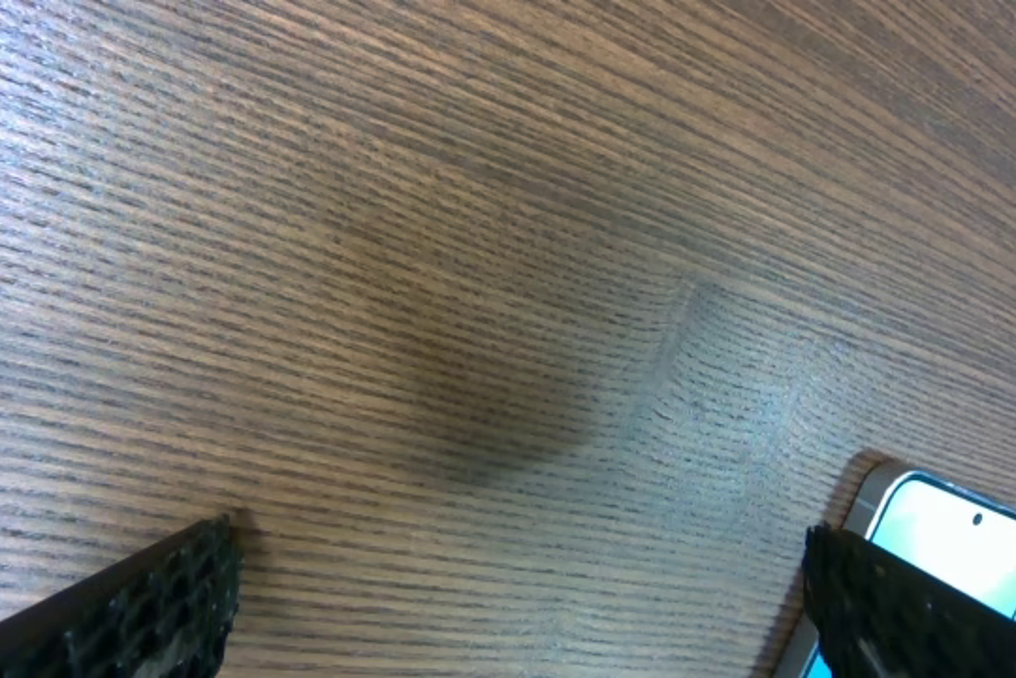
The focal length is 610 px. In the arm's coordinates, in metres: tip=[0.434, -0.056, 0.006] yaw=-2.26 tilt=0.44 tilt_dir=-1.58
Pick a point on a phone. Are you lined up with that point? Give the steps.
Phone: pixel (958, 535)
Going straight down, the gripper lands at: (488, 501)
Gap right in the picture ≈ 0.125 m
Gap up in the picture ≈ -0.026 m
Picture right, in the arm's axes = (cos(yaw), sin(yaw)) = (cos(-2.26), sin(-2.26)) = (-0.636, -0.772)
Picture up, in the arm's axes = (-sin(yaw), cos(yaw)) = (0.772, -0.636)
Move = gap right × picture right + gap up × picture up = 0.125 × (-0.636, -0.772) + (-0.026) × (0.772, -0.636) = (-0.100, -0.080) m
New position = tip + move = (0.434, -0.056) + (-0.100, -0.080) = (0.334, -0.136) m
Length of the move = √((-0.100)² + (-0.080)²) = 0.128 m
Lined up (within 0.02 m)? 0.128 ≥ 0.02, so no
